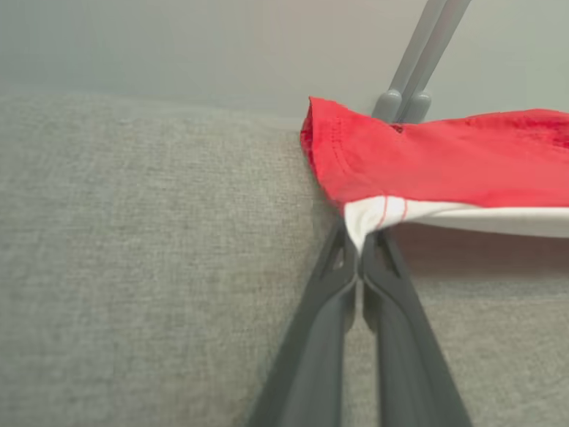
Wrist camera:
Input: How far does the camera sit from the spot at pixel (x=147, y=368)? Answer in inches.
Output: Approximately 3.3 in.
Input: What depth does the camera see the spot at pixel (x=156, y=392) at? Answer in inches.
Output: 3.1 in, roughly.
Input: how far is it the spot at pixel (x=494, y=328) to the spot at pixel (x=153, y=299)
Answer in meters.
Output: Just about 0.099 m.
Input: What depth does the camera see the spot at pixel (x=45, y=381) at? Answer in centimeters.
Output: Depth: 7.8 cm.
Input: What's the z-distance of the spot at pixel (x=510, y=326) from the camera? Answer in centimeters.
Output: Roughly 10.7 cm.
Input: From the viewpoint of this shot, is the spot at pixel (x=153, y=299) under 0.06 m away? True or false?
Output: false
